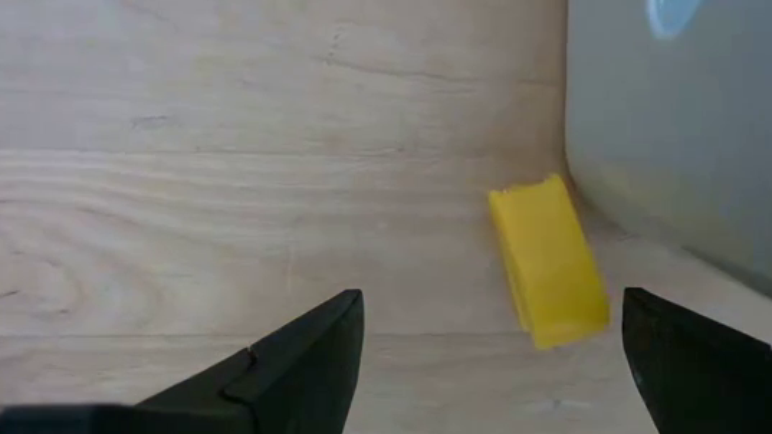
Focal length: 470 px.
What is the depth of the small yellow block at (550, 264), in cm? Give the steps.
Actual span ≈ 3.7 cm
Edges: (529, 185), (572, 341)
Span in the image = √((572 − 529)² + (341 − 185)²) = 162 px
Depth = focal length × actual span ÷ span in the image = 470 × 3.7 ÷ 162 = 10.7 cm
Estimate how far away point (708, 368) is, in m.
0.08
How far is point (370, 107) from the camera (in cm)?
11.9
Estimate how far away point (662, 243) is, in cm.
12.7
